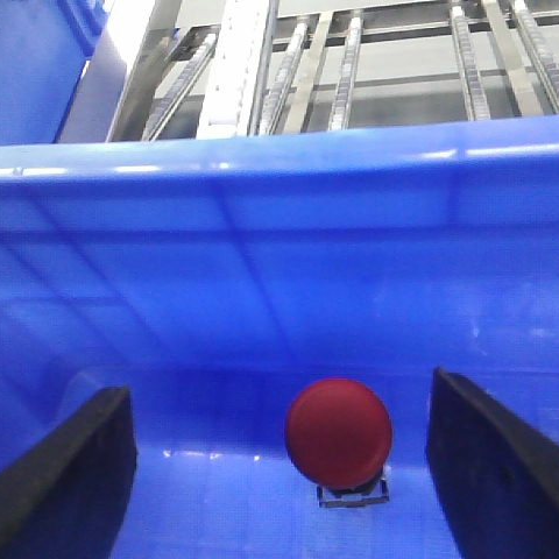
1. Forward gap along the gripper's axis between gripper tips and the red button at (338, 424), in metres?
About 0.070 metres.
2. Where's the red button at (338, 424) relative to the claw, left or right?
Right.
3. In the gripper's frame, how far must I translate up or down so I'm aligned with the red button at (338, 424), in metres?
0.052 metres down.
